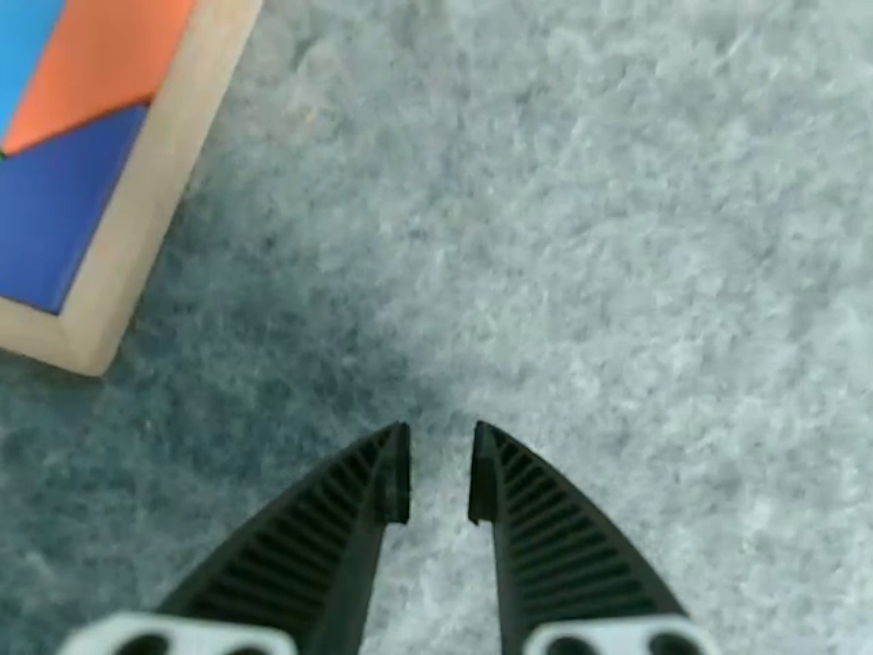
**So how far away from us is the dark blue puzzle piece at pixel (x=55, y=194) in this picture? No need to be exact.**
About 13 cm

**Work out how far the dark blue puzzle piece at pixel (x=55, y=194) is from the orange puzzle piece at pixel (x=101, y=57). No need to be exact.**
About 3 cm

